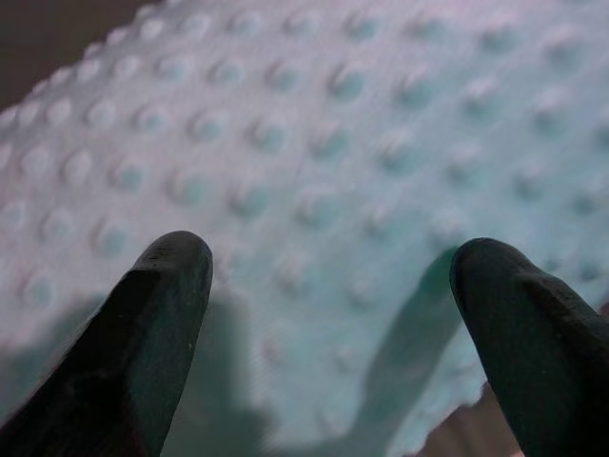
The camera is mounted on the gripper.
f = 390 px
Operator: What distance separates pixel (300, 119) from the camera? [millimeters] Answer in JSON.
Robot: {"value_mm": 116}
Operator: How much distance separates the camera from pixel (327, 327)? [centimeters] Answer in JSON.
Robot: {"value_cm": 11.3}
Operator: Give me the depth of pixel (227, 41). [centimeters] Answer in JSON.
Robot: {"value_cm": 12.8}
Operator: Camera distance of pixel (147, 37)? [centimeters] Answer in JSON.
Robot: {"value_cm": 13.3}
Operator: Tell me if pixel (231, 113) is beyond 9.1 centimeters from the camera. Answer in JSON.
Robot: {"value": true}
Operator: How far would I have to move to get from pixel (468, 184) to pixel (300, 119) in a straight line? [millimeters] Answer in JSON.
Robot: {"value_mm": 53}
